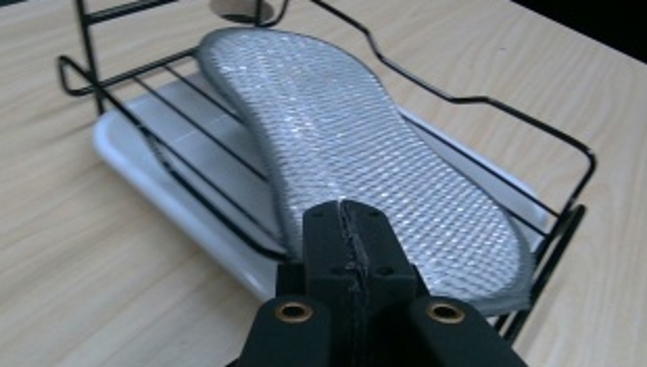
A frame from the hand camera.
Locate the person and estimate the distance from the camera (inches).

No person in view, so I can't say.

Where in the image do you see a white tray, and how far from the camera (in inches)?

(151, 157), 8.1 inches

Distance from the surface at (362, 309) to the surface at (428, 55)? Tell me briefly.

Around 12.4 inches, point to point.

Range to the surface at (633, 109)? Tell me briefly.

Roughly 14.6 inches.

